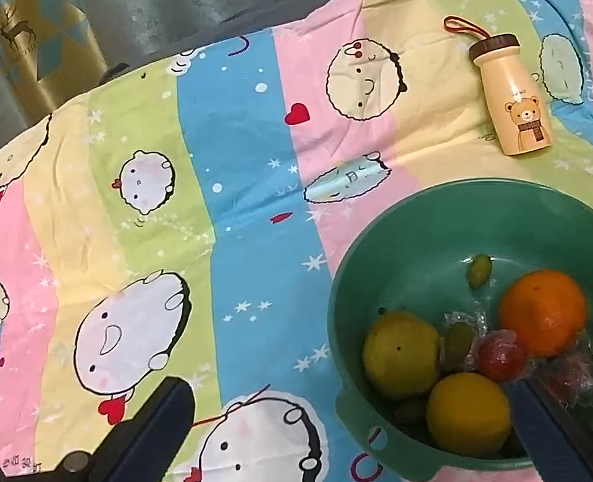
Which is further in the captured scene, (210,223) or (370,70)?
(210,223)

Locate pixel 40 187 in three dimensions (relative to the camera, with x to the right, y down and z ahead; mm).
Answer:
(-339, -76, 412)

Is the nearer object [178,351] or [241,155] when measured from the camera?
[178,351]

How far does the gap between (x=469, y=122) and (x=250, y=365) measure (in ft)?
1.257

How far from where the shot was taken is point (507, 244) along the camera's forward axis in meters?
0.273

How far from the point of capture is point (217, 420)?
0.275m

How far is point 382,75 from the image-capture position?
1.296 feet

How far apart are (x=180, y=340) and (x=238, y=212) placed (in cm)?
17.7

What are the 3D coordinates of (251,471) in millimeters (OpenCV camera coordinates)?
(-38, 164, 237)

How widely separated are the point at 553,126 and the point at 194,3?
0.721 meters

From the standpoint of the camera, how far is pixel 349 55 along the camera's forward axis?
0.375m

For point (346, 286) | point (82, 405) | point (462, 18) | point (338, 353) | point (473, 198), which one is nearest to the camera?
point (338, 353)

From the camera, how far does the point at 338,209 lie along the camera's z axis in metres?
0.405

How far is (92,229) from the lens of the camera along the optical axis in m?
0.437

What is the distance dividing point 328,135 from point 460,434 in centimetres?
33.0

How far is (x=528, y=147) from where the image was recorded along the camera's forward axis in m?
0.351

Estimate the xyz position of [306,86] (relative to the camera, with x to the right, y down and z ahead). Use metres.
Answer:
(0.007, -0.173, 0.401)

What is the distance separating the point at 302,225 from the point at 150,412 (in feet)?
1.079

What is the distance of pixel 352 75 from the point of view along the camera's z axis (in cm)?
38.2

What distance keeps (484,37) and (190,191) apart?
401mm

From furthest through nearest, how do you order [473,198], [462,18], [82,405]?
[462,18]
[82,405]
[473,198]

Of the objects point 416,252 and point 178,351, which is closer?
point 416,252

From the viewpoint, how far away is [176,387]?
0.100 m
